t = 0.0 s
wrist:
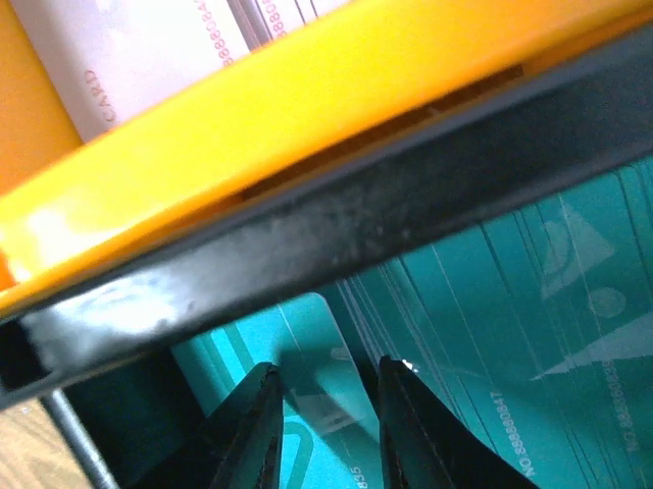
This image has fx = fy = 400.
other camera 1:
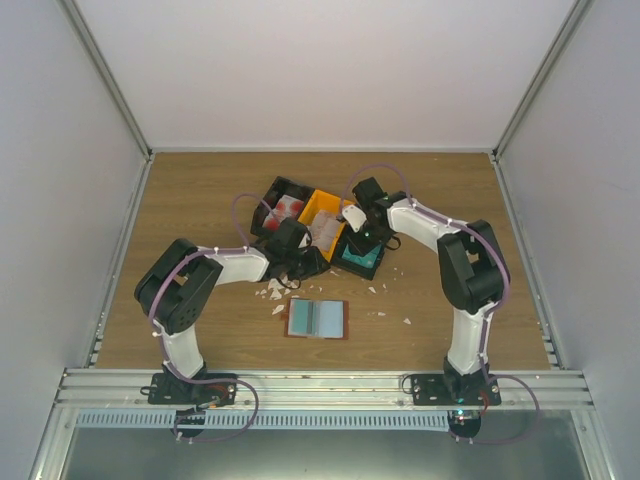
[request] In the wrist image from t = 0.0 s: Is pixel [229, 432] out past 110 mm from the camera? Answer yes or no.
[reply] no
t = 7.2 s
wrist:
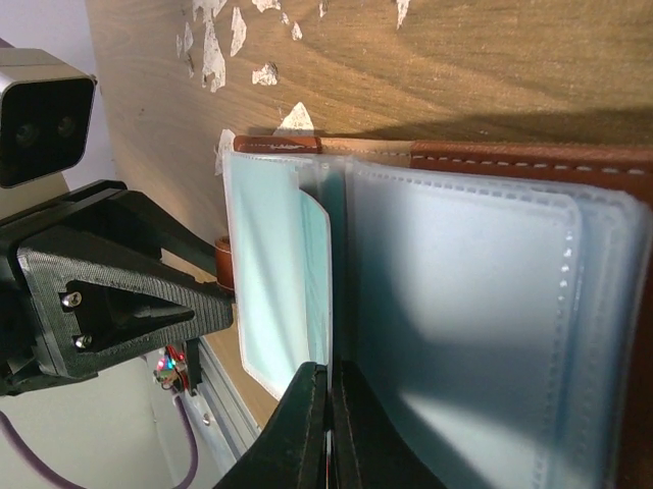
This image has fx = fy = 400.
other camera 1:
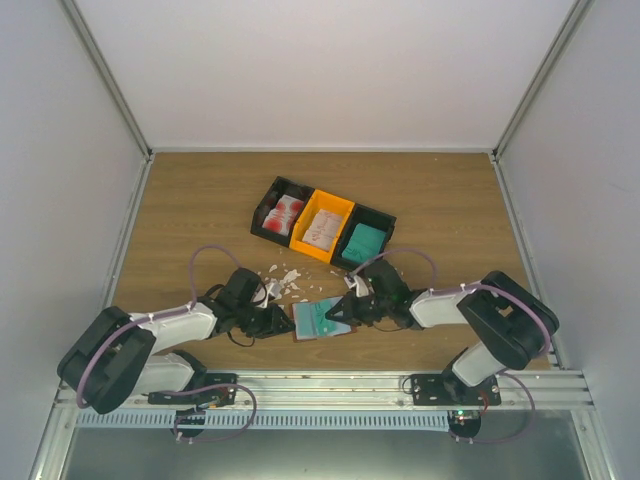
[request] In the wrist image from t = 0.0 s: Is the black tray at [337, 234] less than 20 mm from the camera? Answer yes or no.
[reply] no
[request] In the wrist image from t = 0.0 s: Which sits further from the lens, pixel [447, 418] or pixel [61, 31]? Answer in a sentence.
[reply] Pixel [61, 31] is the more distant one.
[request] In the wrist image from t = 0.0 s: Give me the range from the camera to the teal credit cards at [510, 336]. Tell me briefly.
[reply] Somewhere near 101 mm.
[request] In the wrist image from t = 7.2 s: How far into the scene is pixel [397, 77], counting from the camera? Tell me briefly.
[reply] Maybe 88 mm.
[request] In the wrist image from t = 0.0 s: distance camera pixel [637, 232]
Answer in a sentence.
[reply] It's about 94 mm away.
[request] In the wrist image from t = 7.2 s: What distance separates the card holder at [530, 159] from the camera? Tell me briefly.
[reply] 64 mm.
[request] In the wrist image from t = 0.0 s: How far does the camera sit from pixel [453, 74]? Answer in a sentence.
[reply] It's about 34 mm away.
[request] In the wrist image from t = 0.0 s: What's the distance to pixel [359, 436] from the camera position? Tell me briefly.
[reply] 109 mm or so.
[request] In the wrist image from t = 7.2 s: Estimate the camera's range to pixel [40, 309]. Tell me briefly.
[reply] 156 mm or so.
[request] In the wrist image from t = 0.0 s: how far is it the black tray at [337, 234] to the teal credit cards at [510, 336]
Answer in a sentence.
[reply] They're about 84 mm apart.
